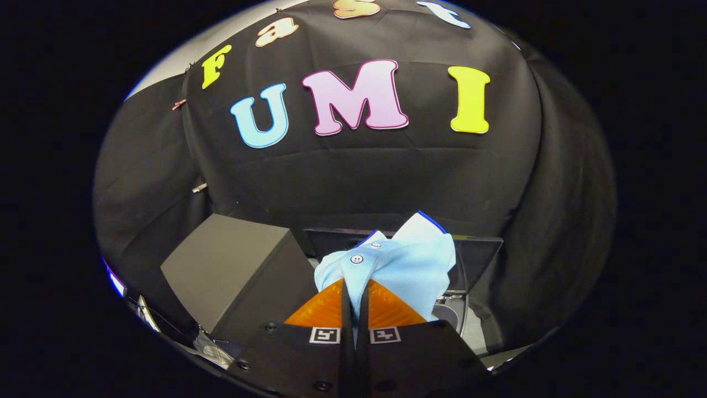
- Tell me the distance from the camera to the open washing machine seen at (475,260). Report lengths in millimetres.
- Around 285mm.
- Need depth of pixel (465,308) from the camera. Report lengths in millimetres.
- Around 330mm.
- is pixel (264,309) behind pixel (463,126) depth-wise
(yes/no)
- No.
